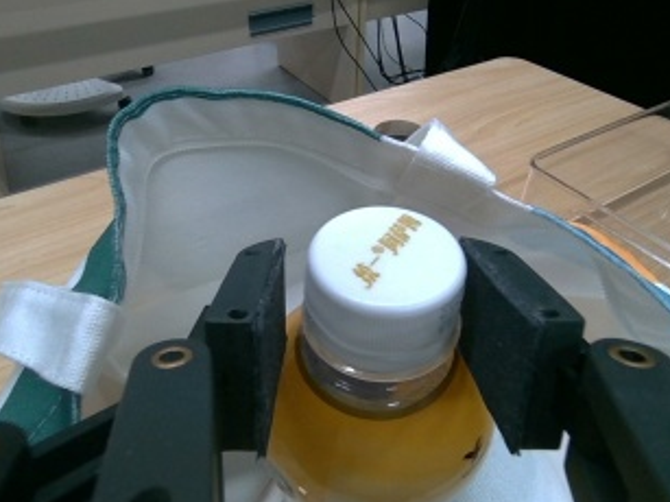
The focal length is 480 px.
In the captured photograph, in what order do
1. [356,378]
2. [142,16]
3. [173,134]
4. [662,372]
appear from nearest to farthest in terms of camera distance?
[662,372] < [356,378] < [173,134] < [142,16]

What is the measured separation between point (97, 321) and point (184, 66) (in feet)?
7.213

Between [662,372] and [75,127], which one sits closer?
[662,372]

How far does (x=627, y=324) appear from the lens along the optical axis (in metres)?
0.159

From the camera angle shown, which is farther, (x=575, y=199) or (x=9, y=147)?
(x=9, y=147)

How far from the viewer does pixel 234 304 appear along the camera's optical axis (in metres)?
0.077

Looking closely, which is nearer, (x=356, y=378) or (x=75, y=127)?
(x=356, y=378)

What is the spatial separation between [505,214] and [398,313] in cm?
7.8

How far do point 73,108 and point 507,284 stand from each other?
6.128 feet

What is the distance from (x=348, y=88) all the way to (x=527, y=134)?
1.347 metres

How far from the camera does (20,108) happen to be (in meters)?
1.609

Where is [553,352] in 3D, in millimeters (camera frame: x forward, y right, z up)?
(73, 33, -15)

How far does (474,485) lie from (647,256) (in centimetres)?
14.9

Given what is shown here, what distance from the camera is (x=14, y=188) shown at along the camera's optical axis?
54.27 inches

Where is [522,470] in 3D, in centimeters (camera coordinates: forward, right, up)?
(16.1, 6.3, -7.4)

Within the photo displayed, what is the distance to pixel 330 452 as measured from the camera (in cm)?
9.3

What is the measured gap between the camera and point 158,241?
17.1 cm

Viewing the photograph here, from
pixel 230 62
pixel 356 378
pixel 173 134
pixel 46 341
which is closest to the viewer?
pixel 356 378

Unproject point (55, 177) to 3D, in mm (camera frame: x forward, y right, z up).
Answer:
(1429, -862, 226)

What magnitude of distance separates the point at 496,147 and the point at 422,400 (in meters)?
0.392

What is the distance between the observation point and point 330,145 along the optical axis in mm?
156

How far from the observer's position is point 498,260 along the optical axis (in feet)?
0.306

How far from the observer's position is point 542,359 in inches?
2.87
